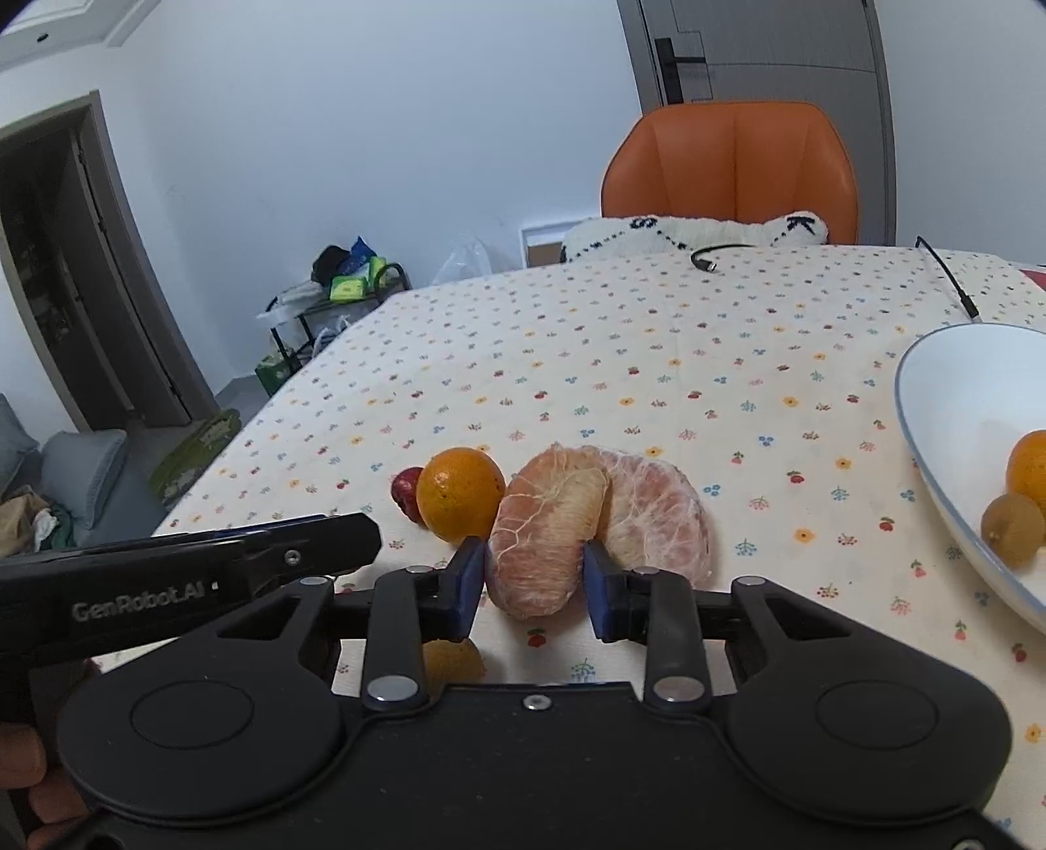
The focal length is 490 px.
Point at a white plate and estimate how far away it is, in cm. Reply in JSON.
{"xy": [949, 385], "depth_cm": 17.3}
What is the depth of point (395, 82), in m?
1.38
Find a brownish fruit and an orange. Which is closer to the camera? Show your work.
Brownish fruit: at (452, 662), depth ≈ 12.1 cm
Orange: at (459, 485), depth ≈ 18.6 cm
Comparison: 12.1 < 18.6
Answer: brownish fruit
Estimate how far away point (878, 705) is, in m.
0.04
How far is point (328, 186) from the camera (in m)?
1.67
